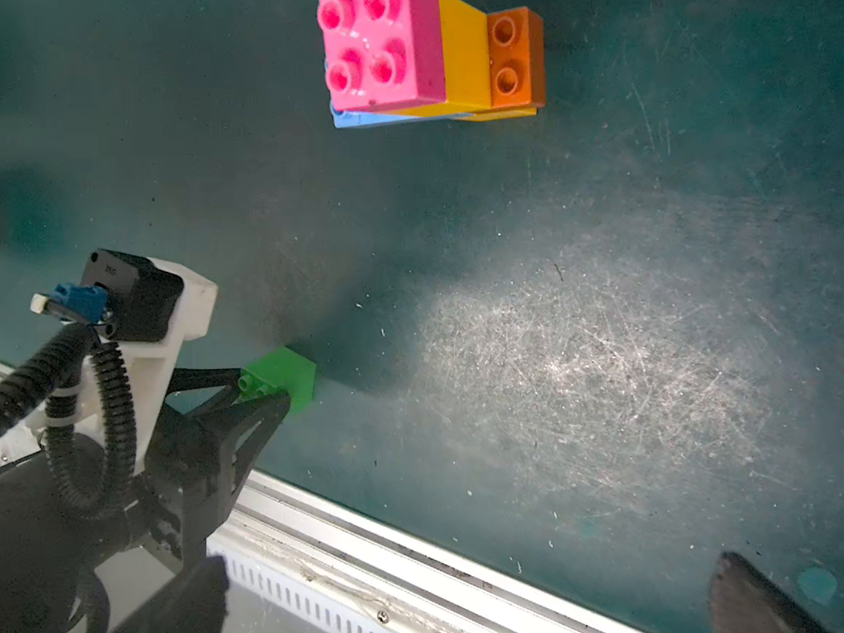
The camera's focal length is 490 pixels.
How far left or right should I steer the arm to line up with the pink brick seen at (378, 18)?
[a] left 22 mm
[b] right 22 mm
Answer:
[a] left 22 mm
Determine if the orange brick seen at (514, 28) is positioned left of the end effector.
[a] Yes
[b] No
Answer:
[b] No
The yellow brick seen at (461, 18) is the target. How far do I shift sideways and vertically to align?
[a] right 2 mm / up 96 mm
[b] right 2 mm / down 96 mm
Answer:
[a] right 2 mm / up 96 mm
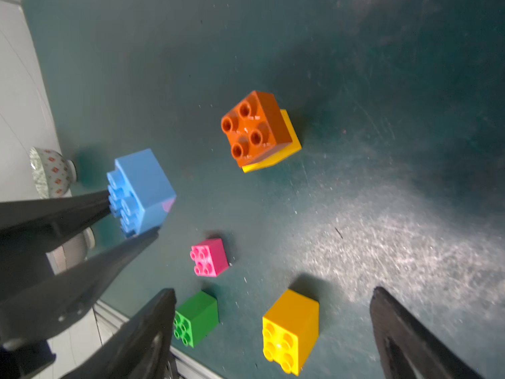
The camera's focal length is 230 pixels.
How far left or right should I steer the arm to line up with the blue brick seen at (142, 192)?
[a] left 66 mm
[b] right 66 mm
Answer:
[a] left 66 mm
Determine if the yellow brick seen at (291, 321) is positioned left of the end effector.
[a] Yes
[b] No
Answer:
[b] No
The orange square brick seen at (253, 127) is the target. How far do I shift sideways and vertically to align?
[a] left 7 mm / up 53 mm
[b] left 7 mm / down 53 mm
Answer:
[a] left 7 mm / up 53 mm
